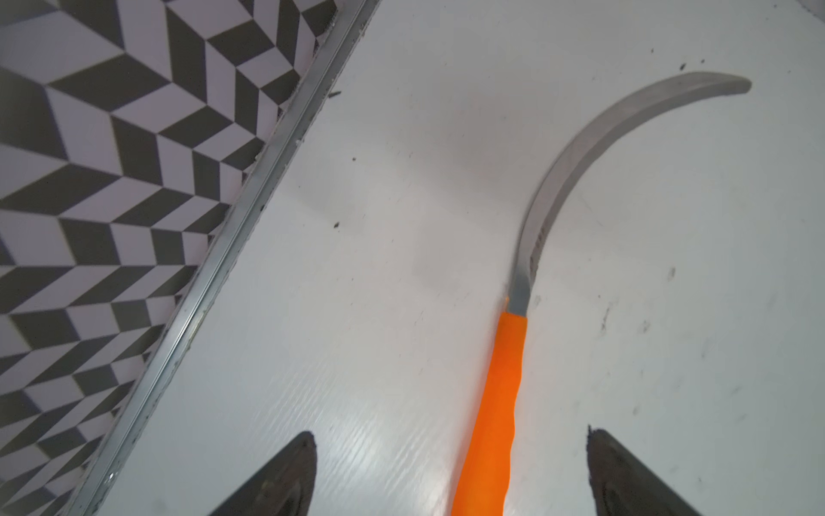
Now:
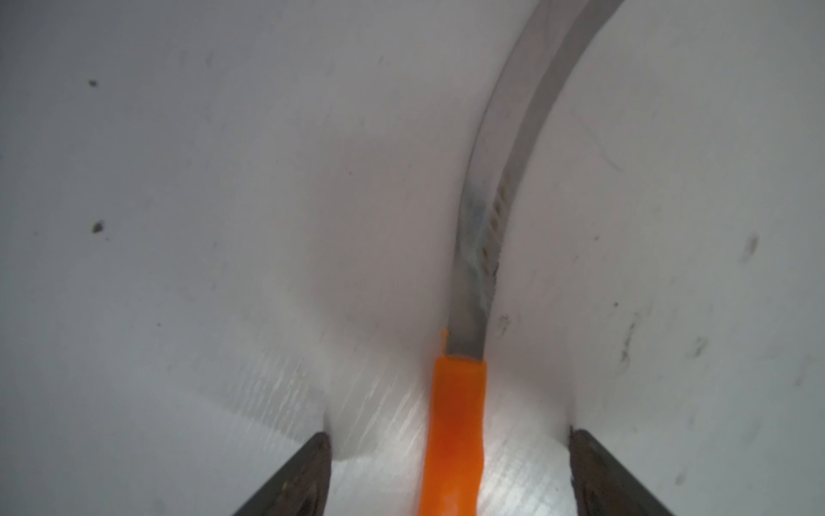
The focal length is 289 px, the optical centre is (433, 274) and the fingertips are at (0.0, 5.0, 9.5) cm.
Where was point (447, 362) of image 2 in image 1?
[506, 315]
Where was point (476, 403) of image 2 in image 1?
[520, 339]
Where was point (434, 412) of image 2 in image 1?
[495, 342]
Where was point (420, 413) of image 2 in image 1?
[485, 346]
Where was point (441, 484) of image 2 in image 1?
[498, 384]
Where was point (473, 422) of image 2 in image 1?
[518, 348]
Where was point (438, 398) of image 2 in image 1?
[499, 334]
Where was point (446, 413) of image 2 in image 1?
[504, 341]
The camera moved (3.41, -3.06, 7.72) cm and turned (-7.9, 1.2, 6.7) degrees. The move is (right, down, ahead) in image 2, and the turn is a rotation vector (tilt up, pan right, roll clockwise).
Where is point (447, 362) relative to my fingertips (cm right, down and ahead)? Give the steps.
In image 1: (506, 315)
Lens distortion: small
Corrected for the turn = (506, 315) rotated by (7.9, -1.2, -6.7) degrees = (501, 267)
Shift in y = 267 - 362 = -95 px
Pixels from centre = 267 - 274 = -7 px
Depth = (focal length * move down - pixels from centre * move ahead) / shift = (289 * (-3.06) - (-7) * 7.72) / (-95) = (-884.34 - (-54.04)) / (-95) = -830.3 / (-95) = 8.7 cm
Right of the camera ~ 0.4 cm
Down from the camera ~ 2.5 cm
From the fingertips = (right, down, depth) - fingertips = (0.4, 2.5, 8.7) - (0.0, 5.0, 9.5) = (0.4, -2.5, -0.8) cm
Would the fingertips close on that exact spot? no
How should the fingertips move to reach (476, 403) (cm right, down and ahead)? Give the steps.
In image 1: (520, 339)
Lens distortion: small
Corrected for the turn = (520, 339) rotated by (7.9, -1.2, -6.7) degrees = (516, 288)
Shift in y = 288 - 403 = -115 px
Pixels from centre = 288 - 274 = 14 px
Depth = (focal length * move down - pixels from centre * move ahead) / shift = (289 * (-3.06) - 14 * 7.72) / (-115) = (-884.34 - 108.08) / (-115) = -992.42 / (-115) = 8.6 cm
Right of the camera ~ 1.3 cm
Down from the camera ~ 3.6 cm
From the fingertips = (right, down, depth) - fingertips = (1.3, 3.6, 8.6) - (0.0, 5.0, 9.5) = (1.3, -1.4, -0.9) cm
Would the fingertips close on that exact spot? maybe
